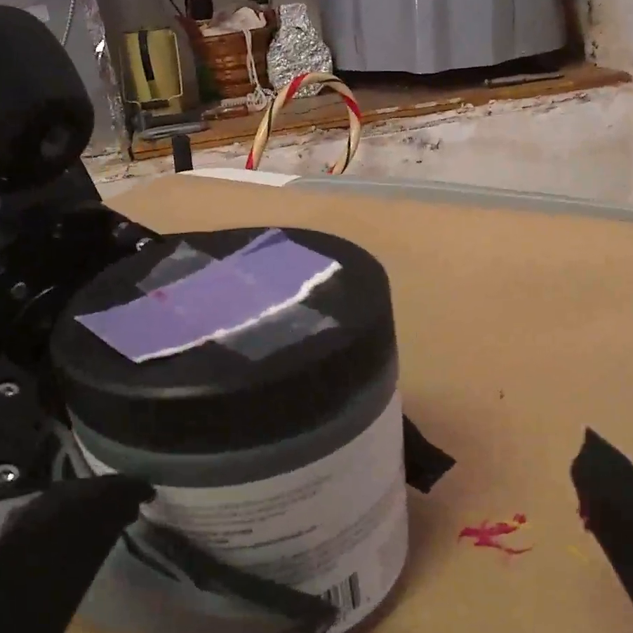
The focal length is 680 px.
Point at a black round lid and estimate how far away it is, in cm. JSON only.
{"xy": [198, 400], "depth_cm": 11.4}
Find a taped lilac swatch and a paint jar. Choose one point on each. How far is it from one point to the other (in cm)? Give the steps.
Taped lilac swatch: at (255, 284), depth ≈ 14.2 cm
Paint jar: at (261, 434), depth ≈ 11.8 cm
Difference across the image ≈ 2.7 cm
Depth difference = 14.2 − 11.8 = 2.4 cm
Total distance = √(difference across the image² + depth difference²) = √(2.7² + 2.4²) = 3.6 cm
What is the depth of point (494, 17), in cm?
145.7
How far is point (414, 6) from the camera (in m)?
1.428
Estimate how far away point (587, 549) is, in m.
0.174
